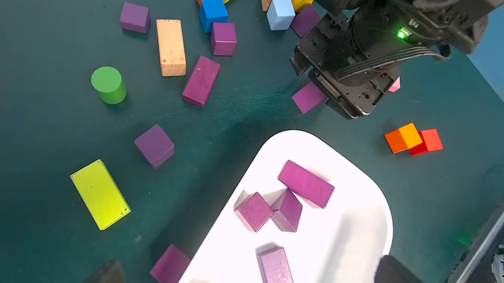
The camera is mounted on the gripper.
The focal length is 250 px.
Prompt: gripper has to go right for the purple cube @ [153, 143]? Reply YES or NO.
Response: NO.

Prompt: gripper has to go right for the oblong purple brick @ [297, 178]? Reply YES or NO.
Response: YES.

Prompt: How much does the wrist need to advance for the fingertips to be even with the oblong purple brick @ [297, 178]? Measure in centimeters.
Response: 17.6

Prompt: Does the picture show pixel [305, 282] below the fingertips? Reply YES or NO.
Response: YES.

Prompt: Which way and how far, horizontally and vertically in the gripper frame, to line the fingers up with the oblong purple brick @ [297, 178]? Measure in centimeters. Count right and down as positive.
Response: 5.8, 10.7

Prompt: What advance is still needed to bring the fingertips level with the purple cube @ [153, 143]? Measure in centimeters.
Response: 16.0

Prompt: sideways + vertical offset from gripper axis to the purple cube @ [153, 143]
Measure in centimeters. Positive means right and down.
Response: -9.8, 5.2

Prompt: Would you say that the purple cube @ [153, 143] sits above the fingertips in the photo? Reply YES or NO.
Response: YES.

